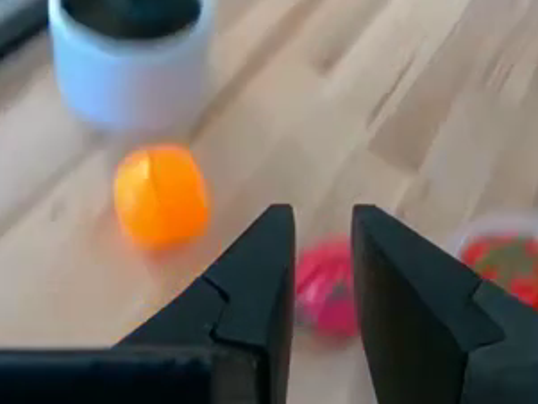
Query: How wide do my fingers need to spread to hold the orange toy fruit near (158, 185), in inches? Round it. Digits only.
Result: 2
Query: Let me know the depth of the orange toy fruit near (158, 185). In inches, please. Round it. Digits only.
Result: 12
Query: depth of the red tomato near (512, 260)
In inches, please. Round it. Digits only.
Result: 12
